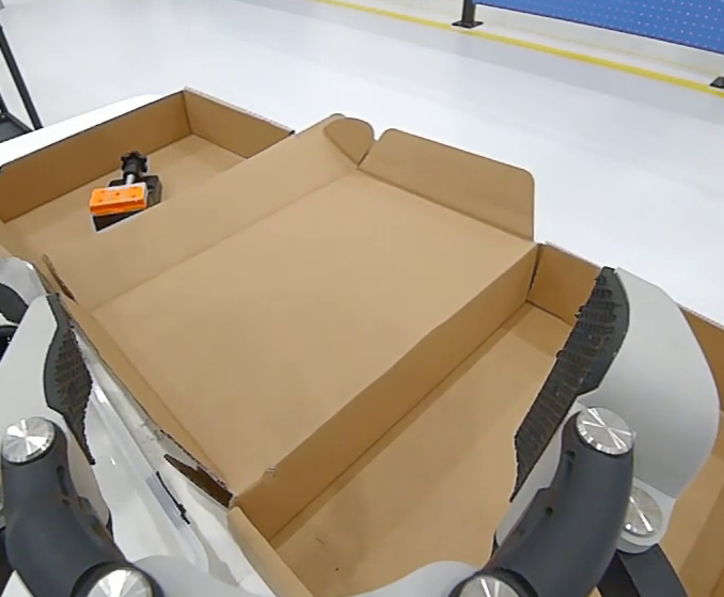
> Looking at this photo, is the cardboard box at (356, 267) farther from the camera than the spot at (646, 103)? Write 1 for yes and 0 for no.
0
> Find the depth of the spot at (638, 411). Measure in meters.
0.089
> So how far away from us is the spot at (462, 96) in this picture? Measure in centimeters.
239.4
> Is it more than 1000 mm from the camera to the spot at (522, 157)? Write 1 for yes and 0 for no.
1
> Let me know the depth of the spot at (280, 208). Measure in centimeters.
49.2
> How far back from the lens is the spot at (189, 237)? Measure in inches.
17.7
